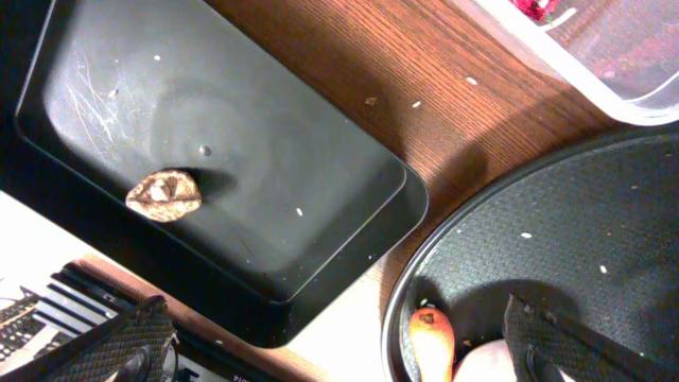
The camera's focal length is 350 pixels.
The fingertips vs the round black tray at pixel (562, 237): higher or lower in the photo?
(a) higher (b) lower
(b)
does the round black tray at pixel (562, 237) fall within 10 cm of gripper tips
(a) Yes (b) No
(b)
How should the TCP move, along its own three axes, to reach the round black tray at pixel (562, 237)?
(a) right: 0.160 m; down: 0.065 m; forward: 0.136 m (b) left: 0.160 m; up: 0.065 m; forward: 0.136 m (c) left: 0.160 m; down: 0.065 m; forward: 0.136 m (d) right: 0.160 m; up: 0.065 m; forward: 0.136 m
(a)
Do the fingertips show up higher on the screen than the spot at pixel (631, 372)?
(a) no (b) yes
(b)
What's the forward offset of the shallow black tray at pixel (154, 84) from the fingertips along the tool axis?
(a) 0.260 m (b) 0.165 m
(b)
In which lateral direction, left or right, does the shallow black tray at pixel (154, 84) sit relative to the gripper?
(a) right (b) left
(b)
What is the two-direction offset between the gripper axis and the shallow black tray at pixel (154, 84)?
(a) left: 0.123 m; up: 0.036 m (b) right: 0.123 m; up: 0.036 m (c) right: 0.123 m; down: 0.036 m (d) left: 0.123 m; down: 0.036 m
(a)
